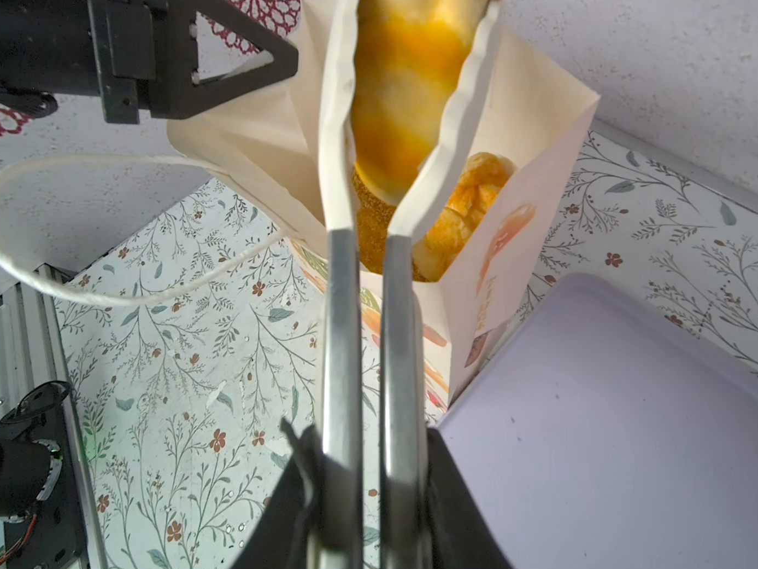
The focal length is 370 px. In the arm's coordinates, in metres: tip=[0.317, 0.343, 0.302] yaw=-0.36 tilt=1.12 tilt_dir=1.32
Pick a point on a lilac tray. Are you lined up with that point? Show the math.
Lilac tray: pixel (636, 461)
Spot straight below the gripper: (368, 449)
Gap right in the picture ≈ 0.160 m
Gap up in the picture ≈ 0.023 m (measured in the arm's xy plane; from this camera angle, the point appears below the landing spot)
Picture right, in the arm's axes = (cos(yaw), sin(yaw)) = (cos(-0.36), sin(-0.36)) = (0.936, -0.352)
Picture up, in the arm's axes = (-sin(yaw), cos(yaw)) = (0.352, 0.936)
Move = gap right · picture right + gap up · picture up = 0.160 · (0.936, -0.352) + 0.023 · (0.352, 0.936) = (0.158, -0.035) m
Target = tip + move = (0.317, 0.343) + (0.158, -0.035) = (0.475, 0.308) m
Length of the move = √(0.158² + (-0.035)²) = 0.162 m
Lined up (within 0.02 m)? 0.162 ≥ 0.02, so no
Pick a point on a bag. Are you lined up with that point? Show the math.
Bag: pixel (258, 135)
Spot straight below the gripper: (368, 449)
Gap right in the picture ≈ -0.092 m
Gap up in the picture ≈ 0.201 m
Picture right, in the arm's axes = (cos(yaw), sin(yaw)) = (cos(-0.36), sin(-0.36)) = (0.936, -0.352)
Picture up, in the arm's axes = (-sin(yaw), cos(yaw)) = (0.352, 0.936)
Move = gap right · picture right + gap up · picture up = -0.092 · (0.936, -0.352) + 0.201 · (0.352, 0.936) = (-0.015, 0.221) m
Target = tip + move = (0.317, 0.343) + (-0.015, 0.221) = (0.302, 0.564) m
Length of the move = √((-0.015)² + 0.221²) = 0.222 m
Lined up (within 0.02 m)? 0.222 ≥ 0.02, so no
